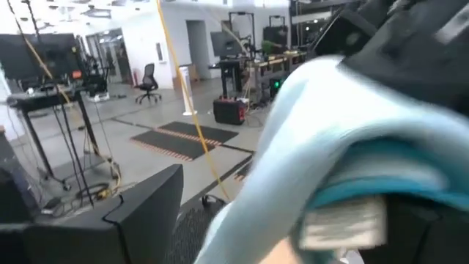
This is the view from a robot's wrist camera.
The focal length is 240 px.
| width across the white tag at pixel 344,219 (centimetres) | 1.4 |
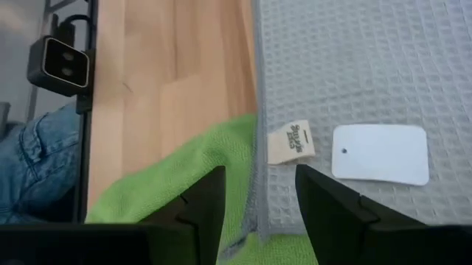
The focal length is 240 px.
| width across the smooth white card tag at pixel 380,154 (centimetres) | 3.7 |
